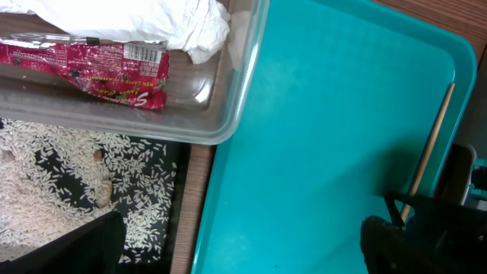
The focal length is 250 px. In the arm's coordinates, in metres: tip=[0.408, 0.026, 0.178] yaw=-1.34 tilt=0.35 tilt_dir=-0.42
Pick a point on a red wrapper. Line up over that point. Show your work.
Red wrapper: at (117, 71)
Spot straight below the gripper: (207, 140)
Error right in the picture ~ -0.081 m
Error up in the picture ~ 0.069 m
Picture right, in the arm's axes = (cos(yaw), sin(yaw)) = (cos(-1.34), sin(-1.34)) = (0.229, -0.973)
Picture up, in the arm's axes = (-sin(yaw), cos(yaw)) = (0.973, 0.229)
Move = error right * picture right + error up * picture up = -0.081 * (0.229, -0.973) + 0.069 * (0.973, 0.229) = (0.049, 0.095) m
Target = tip + move = (0.408, 0.026) + (0.049, 0.095) = (0.457, 0.121) m
Distance to move = sqrt(0.049**2 + 0.095**2) = 0.107 m
Lined up to begin with (within 0.02 m)? 0.107 >= 0.02, so no
